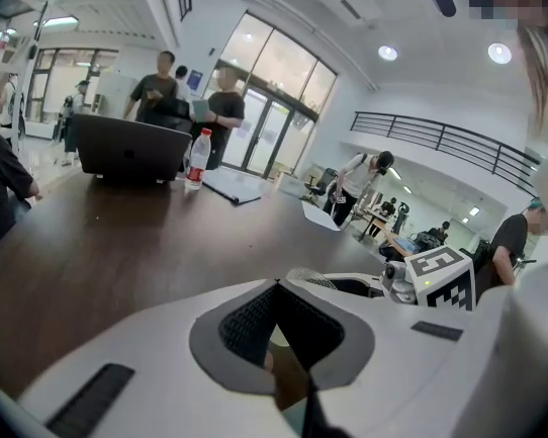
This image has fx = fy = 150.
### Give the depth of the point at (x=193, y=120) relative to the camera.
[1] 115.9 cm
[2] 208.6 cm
1

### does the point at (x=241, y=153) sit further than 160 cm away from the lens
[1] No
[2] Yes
2

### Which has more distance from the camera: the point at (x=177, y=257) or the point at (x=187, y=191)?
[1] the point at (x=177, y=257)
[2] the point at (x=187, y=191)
2

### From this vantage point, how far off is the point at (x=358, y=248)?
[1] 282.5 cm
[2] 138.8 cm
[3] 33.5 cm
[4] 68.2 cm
4

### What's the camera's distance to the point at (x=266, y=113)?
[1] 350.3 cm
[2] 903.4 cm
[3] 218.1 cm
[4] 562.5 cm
1

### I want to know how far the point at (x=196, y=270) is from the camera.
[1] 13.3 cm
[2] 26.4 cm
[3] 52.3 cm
2

